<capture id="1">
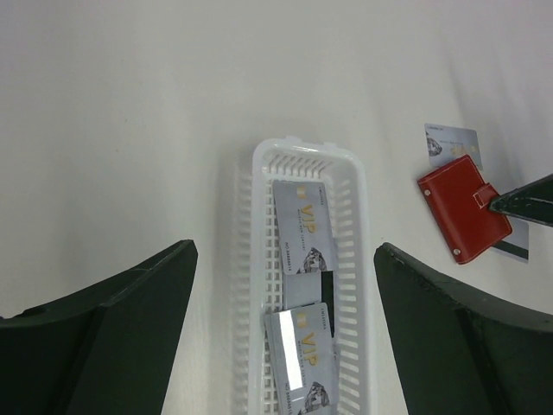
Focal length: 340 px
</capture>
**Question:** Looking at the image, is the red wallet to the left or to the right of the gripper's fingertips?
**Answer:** right

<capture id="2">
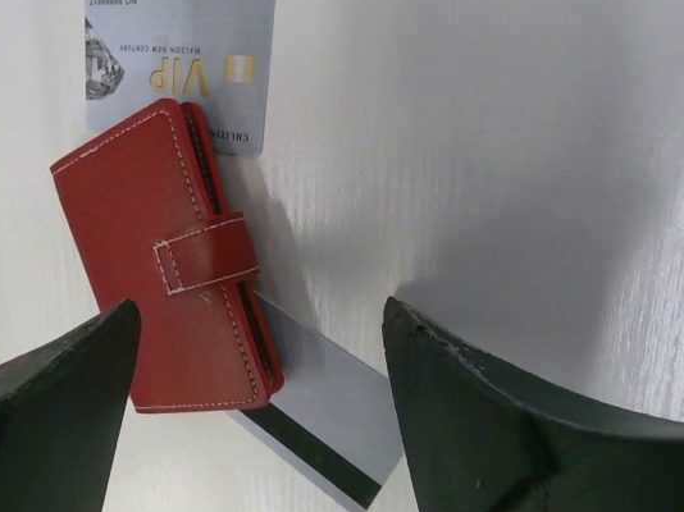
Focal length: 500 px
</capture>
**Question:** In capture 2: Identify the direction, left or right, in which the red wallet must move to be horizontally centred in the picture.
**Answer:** right

